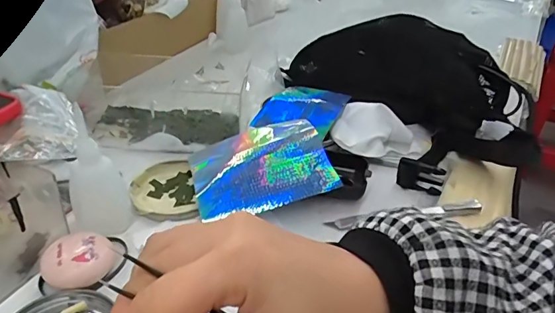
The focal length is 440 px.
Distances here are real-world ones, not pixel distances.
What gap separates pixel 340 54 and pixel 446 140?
0.209 m

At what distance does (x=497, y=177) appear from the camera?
1.439 ft

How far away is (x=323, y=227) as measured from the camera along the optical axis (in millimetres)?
386

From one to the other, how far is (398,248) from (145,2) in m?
0.531

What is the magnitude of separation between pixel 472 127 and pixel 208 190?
11.64 inches

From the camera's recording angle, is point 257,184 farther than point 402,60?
No

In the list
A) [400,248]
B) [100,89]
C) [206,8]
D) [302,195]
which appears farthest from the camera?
[206,8]

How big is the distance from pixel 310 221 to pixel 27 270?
223 mm

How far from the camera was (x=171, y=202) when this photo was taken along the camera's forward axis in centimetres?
40.3

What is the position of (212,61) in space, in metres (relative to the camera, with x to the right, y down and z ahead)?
(-0.105, -0.155, 0.724)

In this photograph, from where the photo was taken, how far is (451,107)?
533mm

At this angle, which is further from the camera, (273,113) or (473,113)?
(473,113)

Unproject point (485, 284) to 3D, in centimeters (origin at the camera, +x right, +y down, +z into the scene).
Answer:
(9.6, 5.9, 20.6)

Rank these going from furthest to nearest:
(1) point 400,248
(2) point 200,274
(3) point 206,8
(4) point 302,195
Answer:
(3) point 206,8 > (4) point 302,195 > (1) point 400,248 > (2) point 200,274

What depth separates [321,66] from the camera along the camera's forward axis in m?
0.624

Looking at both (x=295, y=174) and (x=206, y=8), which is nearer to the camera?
(x=295, y=174)

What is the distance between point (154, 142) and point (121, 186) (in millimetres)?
104

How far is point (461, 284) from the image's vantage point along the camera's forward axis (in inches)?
7.96

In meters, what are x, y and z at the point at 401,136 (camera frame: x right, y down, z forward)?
(0.136, -0.021, 0.485)

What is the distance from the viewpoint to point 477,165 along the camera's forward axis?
0.465 metres

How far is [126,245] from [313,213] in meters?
0.159

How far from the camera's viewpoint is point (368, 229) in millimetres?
245

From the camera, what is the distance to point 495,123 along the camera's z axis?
19.75 inches
